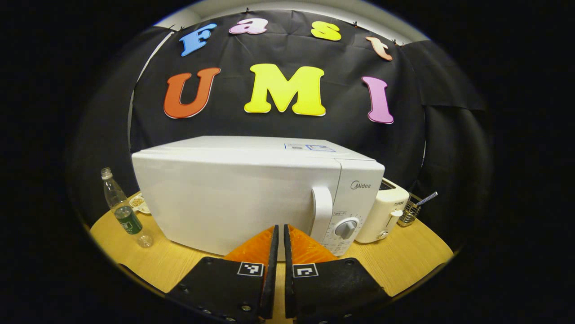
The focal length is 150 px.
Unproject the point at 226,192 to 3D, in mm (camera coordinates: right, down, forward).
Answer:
(-68, 36, 153)

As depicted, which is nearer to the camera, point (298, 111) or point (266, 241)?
point (266, 241)

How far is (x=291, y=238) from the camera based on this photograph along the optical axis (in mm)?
115

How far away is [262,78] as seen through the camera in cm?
51.2

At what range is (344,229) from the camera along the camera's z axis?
180 mm

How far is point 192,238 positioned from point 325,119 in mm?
620

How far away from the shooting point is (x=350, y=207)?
0.170m

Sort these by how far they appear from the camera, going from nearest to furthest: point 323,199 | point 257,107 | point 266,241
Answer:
1. point 266,241
2. point 323,199
3. point 257,107

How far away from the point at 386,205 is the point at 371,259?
0.152m

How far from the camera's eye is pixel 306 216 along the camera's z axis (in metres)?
0.168

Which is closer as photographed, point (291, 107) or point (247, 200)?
point (247, 200)

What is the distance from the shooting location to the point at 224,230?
17.5 centimetres

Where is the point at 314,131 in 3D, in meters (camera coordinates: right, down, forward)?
(0.117, -0.156, 0.572)

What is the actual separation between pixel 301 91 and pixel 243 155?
52.7 centimetres

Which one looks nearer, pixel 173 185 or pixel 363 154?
pixel 173 185

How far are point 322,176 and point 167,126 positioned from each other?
0.720m

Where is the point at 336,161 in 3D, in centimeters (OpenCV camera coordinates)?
(5.8, -0.4, 15.7)

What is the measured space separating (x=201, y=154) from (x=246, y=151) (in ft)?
0.185

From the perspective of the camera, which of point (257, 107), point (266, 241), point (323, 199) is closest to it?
point (266, 241)

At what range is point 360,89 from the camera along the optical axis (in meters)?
0.523

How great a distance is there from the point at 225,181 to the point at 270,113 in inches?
18.70

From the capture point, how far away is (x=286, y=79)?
0.524 m

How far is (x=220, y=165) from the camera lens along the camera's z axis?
14.3 centimetres
